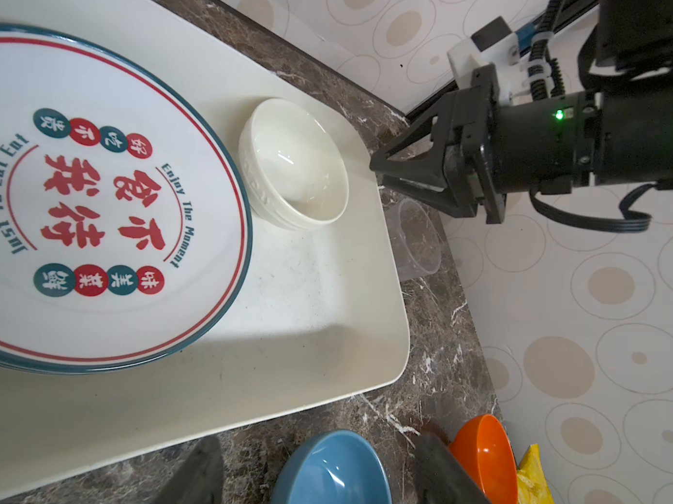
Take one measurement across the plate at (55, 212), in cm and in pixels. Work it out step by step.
Actual size ~ 19.2 cm
Opposite edges: (54, 33), (54, 372)
Apparent size = 372 - 33 = 339 px
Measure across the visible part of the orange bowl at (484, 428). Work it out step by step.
Actual size ~ 11.1 cm
Opposite edges: (465, 424), (517, 489)
Apparent size = sqrt((517 - 465)**2 + (489 - 424)**2) = 83 px
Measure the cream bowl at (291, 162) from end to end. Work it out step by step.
Actual size ~ 11.6 cm
Opposite edges: (272, 98), (310, 230)
Apparent size = sqrt((310 - 272)**2 + (230 - 98)**2) = 137 px
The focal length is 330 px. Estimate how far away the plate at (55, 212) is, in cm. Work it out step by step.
Depth = focal length * actual size / apparent size = 330 * 19.2 / 339 = 18.7 cm
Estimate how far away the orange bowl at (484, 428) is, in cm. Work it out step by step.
Depth = focal length * actual size / apparent size = 330 * 11.1 / 83 = 44.1 cm
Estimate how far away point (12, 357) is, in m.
0.148
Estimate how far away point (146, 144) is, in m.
0.243
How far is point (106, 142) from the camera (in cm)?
22.3
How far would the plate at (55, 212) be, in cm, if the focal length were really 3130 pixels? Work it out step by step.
Depth = focal length * actual size / apparent size = 3130 * 19.2 / 339 = 177.3 cm
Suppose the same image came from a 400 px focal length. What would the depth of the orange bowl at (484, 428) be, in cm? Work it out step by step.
Depth = focal length * actual size / apparent size = 400 * 11.1 / 83 = 53.5 cm
